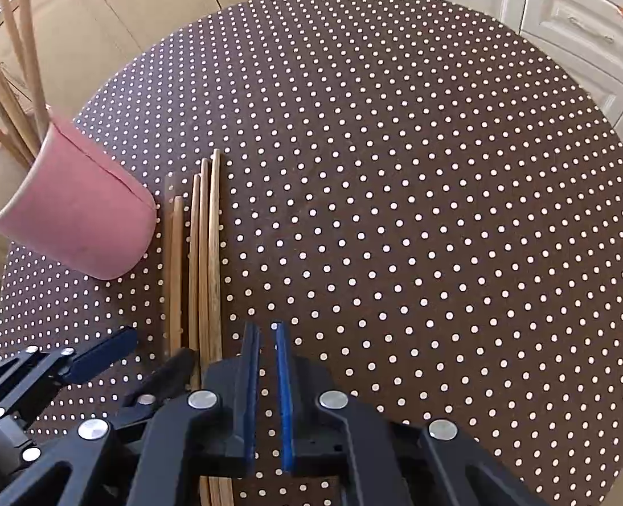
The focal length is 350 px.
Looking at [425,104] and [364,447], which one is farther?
[425,104]

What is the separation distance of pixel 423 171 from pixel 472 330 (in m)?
0.109

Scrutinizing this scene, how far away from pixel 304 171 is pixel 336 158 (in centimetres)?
2.4

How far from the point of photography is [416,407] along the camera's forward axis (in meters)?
0.181

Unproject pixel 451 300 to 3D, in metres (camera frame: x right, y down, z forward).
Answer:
(0.084, 0.028, 0.197)

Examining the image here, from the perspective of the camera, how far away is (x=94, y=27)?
2.609 feet

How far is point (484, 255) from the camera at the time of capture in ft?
0.662

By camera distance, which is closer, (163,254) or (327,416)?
(327,416)

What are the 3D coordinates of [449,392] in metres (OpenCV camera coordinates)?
(0.081, 0.079, 0.180)

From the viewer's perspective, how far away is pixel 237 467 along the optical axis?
0.216ft

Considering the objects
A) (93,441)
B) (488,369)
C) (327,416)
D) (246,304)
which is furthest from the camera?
(246,304)

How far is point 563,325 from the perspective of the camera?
0.177 meters

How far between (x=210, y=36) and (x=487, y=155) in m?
0.301

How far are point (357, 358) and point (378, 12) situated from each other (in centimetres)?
31.5

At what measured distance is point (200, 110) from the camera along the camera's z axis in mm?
280

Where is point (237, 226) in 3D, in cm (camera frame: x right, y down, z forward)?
(-5.0, -1.8, 23.6)

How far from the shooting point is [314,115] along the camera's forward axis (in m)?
0.257

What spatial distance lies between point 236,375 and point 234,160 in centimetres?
19.7

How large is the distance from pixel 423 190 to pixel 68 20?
1146 mm

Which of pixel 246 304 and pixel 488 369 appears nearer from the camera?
pixel 488 369

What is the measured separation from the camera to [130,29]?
35.97 inches

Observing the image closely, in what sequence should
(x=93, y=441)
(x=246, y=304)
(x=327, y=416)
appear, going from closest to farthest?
1. (x=93, y=441)
2. (x=327, y=416)
3. (x=246, y=304)

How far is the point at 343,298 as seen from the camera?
20.9 centimetres
